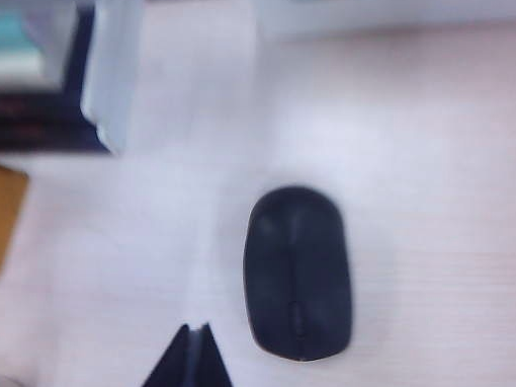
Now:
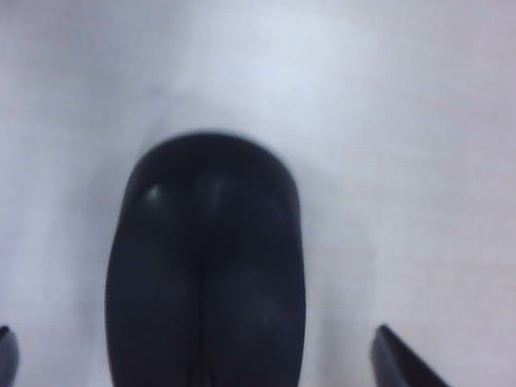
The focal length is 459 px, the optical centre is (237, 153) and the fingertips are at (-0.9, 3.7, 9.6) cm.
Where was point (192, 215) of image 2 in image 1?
[285, 226]
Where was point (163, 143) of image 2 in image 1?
[267, 195]
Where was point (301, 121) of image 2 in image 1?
[341, 175]
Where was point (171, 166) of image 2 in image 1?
[273, 202]
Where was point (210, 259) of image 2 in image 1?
[296, 249]
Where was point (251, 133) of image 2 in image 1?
[314, 184]
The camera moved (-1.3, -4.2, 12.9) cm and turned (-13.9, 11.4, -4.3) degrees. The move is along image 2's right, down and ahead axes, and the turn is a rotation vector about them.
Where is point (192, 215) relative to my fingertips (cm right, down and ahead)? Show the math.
Match in image 1: (285, 226)
Lens distortion: small
With the camera's turn undone = (285, 226) rotated by (13.9, -11.4, 4.3) degrees = (192, 114)
Shift in y = 114 − 215 = -101 px
Pixels from centre = 114 − 153 = -39 px
Depth = (focal length × move down − pixels from centre × move ahead) / shift = (459 × (-4.2) − (-39) × 12.9) / (-101) = (-1927.8 − (-503.1)) / (-101) = -1424.7 / (-101) = 14.1 cm
Right of the camera = (x − centre x) × depth / focal length = (192 − 237) × 14.1 / 459 = -1.4 cm
Down from the camera = (y − centre y) × depth / focal length = (215 − 153) × 14.1 / 459 = 1.9 cm
Offset = (right, down, depth) − fingertips = (-1.4, 1.9, 14.1) − (-0.9, 3.7, 9.6) = (-0.5, -1.8, 4.5) cm
Would closing now pinch that exact spot? no
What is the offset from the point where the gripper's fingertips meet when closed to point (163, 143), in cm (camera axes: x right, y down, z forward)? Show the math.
Match in image 1: (267, 195)
Lens distortion: small
With the camera's turn undone = (267, 195) rotated by (13.9, -11.4, 4.3) degrees = (176, 81)
Shift in y = 81 − 143 = -62 px
Pixels from centre = 81 − 153 = -72 px
Depth = (focal length × move down − pixels from centre × move ahead) / shift = (459 × (-4.2) − (-72) × 12.9) / (-62) = (-1927.8 − (-928.8)) / (-62) = -999 / (-62) = 16.1 cm
Right of the camera = (x − centre x) × depth / focal length = (163 − 237) × 16.1 / 459 = -2.6 cm
Down from the camera = (y − centre y) × depth / focal length = (143 − 153) × 16.1 / 459 = -0.4 cm
Offset = (right, down, depth) − fingertips = (-2.6, -0.4, 16.1) − (-0.9, 3.7, 9.6) = (-1.7, -4.1, 6.5) cm
Would closing now pinch that exact spot? no
